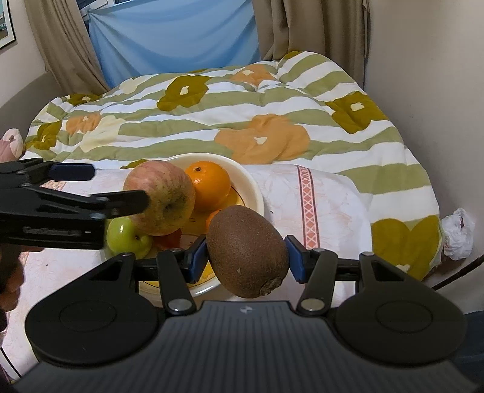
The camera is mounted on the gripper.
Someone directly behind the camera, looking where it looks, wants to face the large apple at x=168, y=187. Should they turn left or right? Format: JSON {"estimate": "left"}
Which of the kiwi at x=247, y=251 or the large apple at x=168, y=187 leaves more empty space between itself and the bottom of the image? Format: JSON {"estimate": "the large apple"}
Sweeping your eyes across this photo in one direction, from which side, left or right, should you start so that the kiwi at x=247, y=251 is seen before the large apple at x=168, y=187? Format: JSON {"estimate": "right"}
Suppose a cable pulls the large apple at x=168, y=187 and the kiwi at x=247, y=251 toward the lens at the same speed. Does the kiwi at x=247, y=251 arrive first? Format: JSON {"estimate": "yes"}
